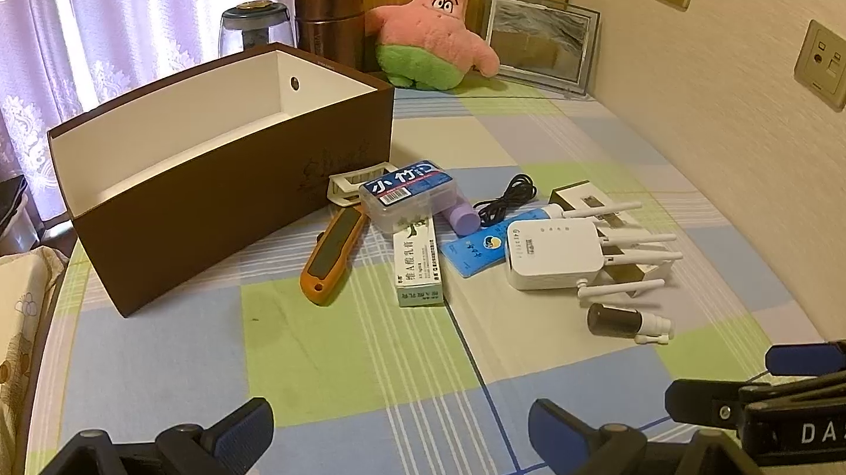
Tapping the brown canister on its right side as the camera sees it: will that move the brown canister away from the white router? Yes
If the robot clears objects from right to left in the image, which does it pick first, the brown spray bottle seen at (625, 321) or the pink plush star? The brown spray bottle
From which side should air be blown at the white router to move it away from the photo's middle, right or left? Left
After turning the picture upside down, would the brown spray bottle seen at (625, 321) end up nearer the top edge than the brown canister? Yes
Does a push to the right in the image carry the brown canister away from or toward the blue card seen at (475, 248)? Toward
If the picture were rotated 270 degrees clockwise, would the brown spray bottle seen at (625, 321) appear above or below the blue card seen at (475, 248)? Above
